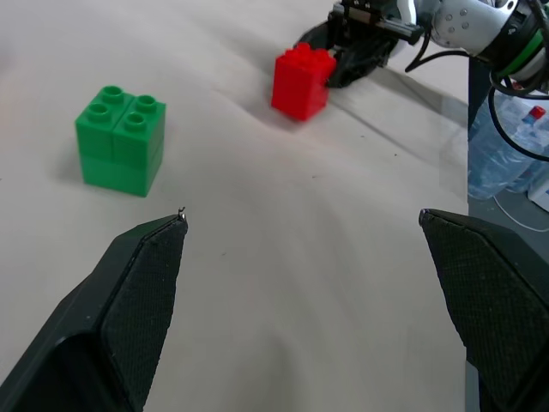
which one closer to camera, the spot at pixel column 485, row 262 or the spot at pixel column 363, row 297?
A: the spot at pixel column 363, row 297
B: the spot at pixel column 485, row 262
B
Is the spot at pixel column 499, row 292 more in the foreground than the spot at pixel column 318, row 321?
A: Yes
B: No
A
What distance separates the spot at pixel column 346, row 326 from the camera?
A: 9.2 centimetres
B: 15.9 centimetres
B
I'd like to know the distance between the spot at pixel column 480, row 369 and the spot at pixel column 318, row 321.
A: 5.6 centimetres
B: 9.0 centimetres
B
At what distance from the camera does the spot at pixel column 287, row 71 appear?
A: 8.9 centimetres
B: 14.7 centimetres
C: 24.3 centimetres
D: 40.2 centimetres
C
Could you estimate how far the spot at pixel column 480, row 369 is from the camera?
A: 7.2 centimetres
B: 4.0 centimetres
A
